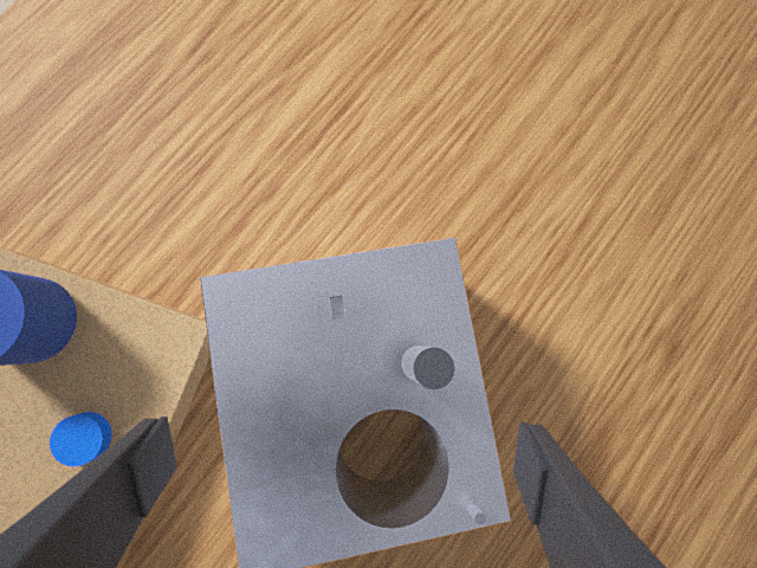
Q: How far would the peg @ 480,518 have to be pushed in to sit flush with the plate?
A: 0.012 meters.
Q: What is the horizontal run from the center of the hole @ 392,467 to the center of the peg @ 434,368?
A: 0.042 meters.
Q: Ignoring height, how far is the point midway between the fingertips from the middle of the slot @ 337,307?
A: 0.038 meters.
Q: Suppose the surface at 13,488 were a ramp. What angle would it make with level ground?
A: 0°.
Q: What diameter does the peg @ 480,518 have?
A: 0.004 meters.
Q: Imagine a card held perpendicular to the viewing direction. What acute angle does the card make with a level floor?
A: 8°.
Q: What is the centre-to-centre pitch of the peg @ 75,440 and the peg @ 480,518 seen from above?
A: 0.168 meters.
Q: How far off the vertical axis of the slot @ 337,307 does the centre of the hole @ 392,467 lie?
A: 0.067 meters.
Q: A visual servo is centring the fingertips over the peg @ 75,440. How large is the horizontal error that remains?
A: 0.118 meters.
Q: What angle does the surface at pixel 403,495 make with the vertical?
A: 0°.
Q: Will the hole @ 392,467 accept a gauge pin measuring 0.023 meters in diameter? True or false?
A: True.
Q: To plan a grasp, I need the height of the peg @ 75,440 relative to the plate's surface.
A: 0.008 meters.
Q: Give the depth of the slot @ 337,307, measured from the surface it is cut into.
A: 0.004 meters.
